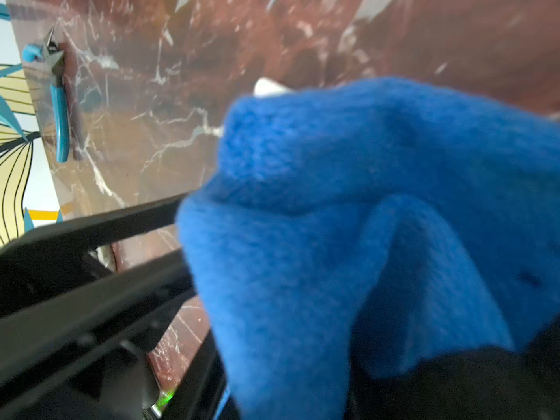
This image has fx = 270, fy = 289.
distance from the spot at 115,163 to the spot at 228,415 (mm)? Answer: Around 218 mm
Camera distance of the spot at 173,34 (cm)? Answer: Around 13.0 cm
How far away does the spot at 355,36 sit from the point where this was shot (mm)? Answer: Around 73 mm
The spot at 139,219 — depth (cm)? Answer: Around 11.0 cm
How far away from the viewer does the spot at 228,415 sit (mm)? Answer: Around 63 mm
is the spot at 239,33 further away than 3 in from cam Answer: Yep
